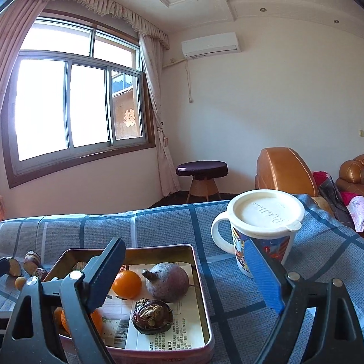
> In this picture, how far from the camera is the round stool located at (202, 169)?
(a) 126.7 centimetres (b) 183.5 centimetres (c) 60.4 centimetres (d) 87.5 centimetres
(b)
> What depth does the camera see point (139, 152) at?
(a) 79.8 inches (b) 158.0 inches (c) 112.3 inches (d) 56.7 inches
(a)
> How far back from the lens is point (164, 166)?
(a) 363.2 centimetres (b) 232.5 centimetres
(b)
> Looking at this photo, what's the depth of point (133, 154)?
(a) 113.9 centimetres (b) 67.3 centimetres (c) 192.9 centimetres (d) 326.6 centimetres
(c)
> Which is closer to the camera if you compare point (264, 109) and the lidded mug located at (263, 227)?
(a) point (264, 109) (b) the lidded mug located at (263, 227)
(b)
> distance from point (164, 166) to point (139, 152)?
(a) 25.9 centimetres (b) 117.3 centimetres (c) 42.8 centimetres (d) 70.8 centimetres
(c)
